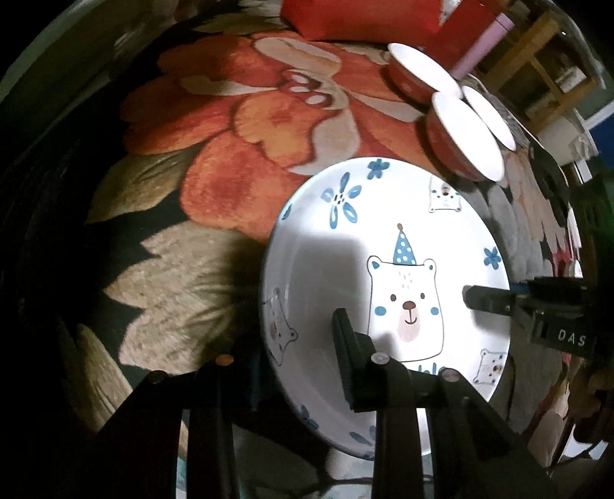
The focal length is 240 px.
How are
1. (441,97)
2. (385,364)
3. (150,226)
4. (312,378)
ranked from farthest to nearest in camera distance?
1. (441,97)
2. (150,226)
3. (312,378)
4. (385,364)

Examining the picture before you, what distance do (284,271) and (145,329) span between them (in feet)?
0.317

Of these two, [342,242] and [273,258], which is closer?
[273,258]

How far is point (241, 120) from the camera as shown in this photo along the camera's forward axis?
0.166 meters

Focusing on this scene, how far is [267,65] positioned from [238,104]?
0.250ft

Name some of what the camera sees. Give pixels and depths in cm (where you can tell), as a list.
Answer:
- blue party-hat bear (383, 276): 14.7 cm
- wooden shelf (537, 57)

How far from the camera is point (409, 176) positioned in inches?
5.87

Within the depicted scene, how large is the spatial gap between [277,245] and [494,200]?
0.963ft

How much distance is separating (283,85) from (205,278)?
0.191 meters

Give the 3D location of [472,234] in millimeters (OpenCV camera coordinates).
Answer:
(129, -17, 150)

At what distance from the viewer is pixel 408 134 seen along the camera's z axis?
210mm

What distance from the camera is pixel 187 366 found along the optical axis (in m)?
0.118

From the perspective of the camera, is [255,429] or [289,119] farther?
[289,119]

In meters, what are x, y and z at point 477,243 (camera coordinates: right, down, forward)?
(0.134, -0.009, 0.149)

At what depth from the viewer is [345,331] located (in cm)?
9.7

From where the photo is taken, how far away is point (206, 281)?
0.438 feet

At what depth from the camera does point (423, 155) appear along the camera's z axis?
20.8 cm

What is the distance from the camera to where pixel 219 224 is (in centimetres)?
14.3
